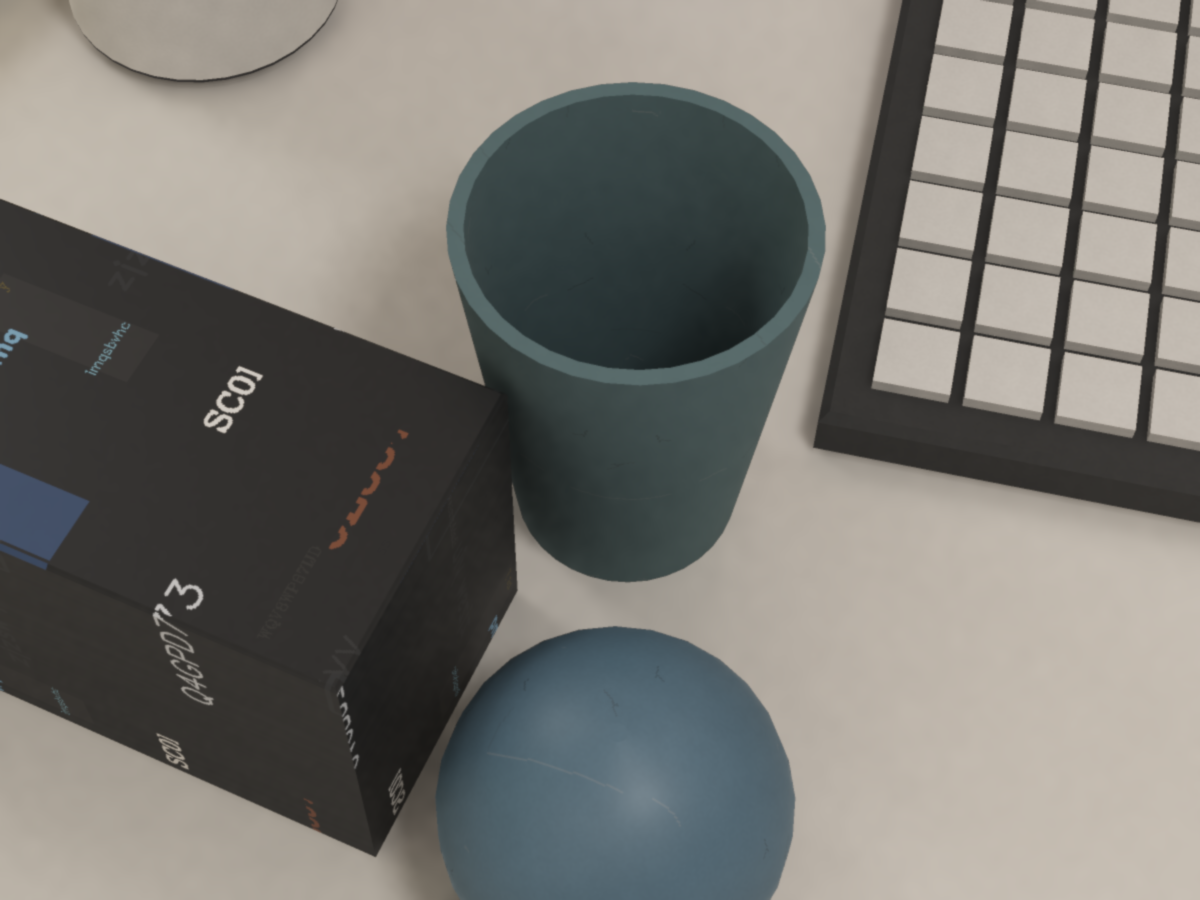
> If I'm looking through this camera, how far away is the ball at (x=615, y=777), in m? Answer in JSON.
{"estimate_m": 0.331}
> Depth to the cup at (x=633, y=283), please. (in m) Answer in JSON.
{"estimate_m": 0.411}
> Checking: how far is the point at (x=786, y=872) from my camera right now, in m? Answer in JSON.
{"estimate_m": 0.388}
> At what distance from the camera does the point at (x=516, y=505) appear, in m? Answer in JSON.
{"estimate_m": 0.429}
> Tell me the distance between the camera and the point at (x=1188, y=427). (in m) Answer in JSON.
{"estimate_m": 0.420}
> Compute the depth of the point at (x=1128, y=235) in camera coordinates. (in m) Answer in JSON.
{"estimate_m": 0.446}
